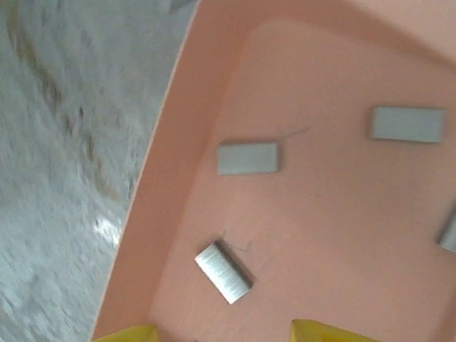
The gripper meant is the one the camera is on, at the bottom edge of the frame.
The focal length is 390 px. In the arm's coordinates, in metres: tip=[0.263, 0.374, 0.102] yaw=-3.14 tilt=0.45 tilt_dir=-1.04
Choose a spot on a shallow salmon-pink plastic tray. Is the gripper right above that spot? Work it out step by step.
Shallow salmon-pink plastic tray: pixel (301, 42)
Where the gripper would land: (265, 266)
Offset right in the image ≈ 0.017 m
Offset up in the image ≈ 0.091 m
Image right, in the arm's axes = (cos(yaw), sin(yaw)) = (cos(-3.14), sin(-3.14)) = (-1.000, -0.002)
Image up, in the arm's axes = (-sin(yaw), cos(yaw)) = (0.002, -1.000)
Move = offset right * image right + offset up * image up = 0.017 * (-1.000, -0.002) + 0.091 * (0.002, -1.000) = (-0.017, -0.091) m
New position = tip + move = (0.263, 0.374) + (-0.017, -0.091) = (0.246, 0.283) m
Distance to move = sqrt((-0.017)^2 + (-0.091)^2) = 0.093 m
Lined up (within 0.02 m)? 0.093 >= 0.02, so no
